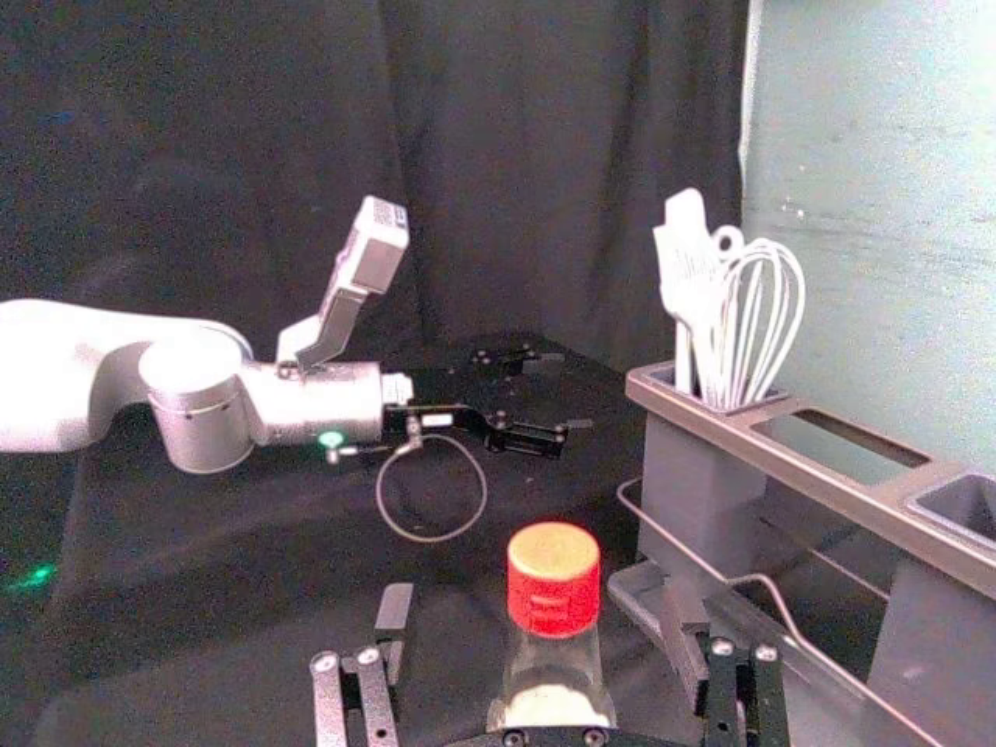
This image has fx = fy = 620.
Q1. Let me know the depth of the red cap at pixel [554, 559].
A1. 18.8 cm

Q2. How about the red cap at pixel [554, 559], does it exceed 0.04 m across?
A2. No

